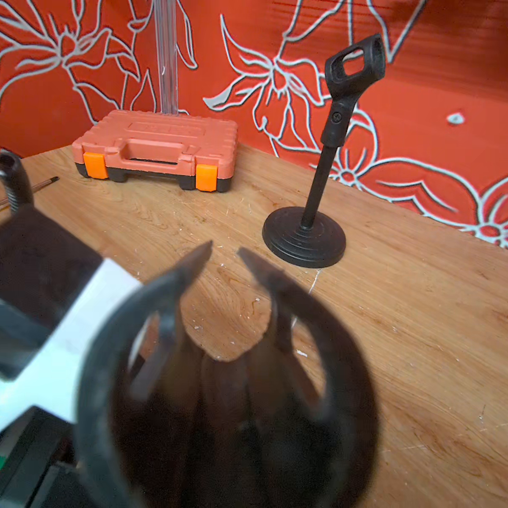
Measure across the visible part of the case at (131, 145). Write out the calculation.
Physical size ≈ 27.0 cm
Opposite edges: (75, 139), (236, 158)
Apparent size = √((236 - 75)² + (158 - 139)²) = 162 px
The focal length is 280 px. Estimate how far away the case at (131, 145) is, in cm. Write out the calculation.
Distance from the camera = focal length · physical size / apparent size = 280 · 27.0 / 162 = 46.7 cm
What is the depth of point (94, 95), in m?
0.64
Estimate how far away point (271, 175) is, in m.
0.55
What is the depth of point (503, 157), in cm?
40.7
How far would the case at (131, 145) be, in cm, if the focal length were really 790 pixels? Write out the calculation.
Distance from the camera = focal length · physical size / apparent size = 790 · 27.0 / 162 = 131.7 cm
